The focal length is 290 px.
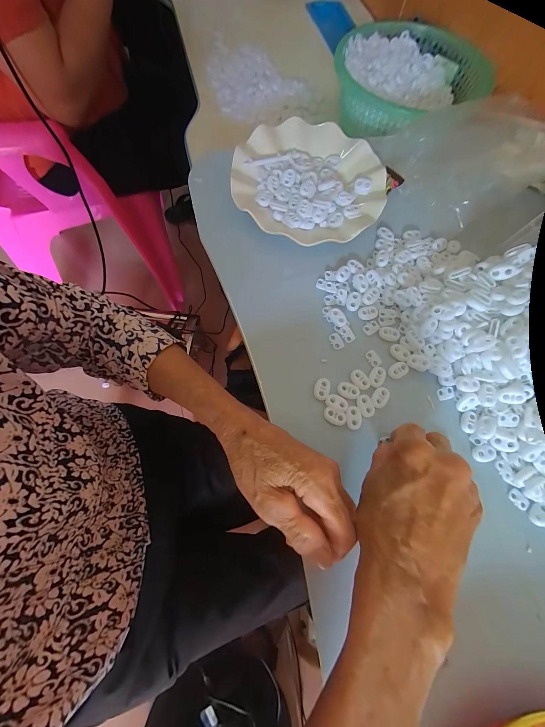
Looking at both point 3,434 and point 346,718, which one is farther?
point 3,434

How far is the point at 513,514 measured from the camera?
26.2cm

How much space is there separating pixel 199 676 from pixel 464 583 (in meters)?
0.512

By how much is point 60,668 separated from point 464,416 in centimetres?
40.0

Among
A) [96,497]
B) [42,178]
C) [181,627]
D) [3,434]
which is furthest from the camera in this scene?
[42,178]

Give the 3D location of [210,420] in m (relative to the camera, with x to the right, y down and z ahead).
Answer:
(-0.052, 0.048, 0.240)

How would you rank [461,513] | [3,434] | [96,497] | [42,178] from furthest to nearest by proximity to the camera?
[42,178] → [96,497] → [3,434] → [461,513]

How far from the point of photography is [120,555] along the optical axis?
0.299 m

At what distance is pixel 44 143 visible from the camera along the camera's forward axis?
1.701 ft

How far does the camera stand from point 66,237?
3.353 ft

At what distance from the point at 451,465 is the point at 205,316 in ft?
3.604

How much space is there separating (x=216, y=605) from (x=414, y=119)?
2.241 ft

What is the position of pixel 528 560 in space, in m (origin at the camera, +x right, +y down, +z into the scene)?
(0.222, 0.171, 0.250)

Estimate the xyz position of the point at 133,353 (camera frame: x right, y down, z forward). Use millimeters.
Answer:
(-132, -9, 273)

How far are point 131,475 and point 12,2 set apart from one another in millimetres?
689

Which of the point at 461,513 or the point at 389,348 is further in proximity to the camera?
the point at 389,348

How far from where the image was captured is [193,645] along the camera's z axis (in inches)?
13.90

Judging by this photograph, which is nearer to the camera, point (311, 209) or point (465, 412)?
point (465, 412)

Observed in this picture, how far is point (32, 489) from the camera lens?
217mm

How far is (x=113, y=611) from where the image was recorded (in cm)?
26.9

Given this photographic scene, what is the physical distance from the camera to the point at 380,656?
0.477 feet

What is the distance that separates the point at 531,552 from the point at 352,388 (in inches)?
8.09

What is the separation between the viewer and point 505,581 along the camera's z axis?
9.65 inches
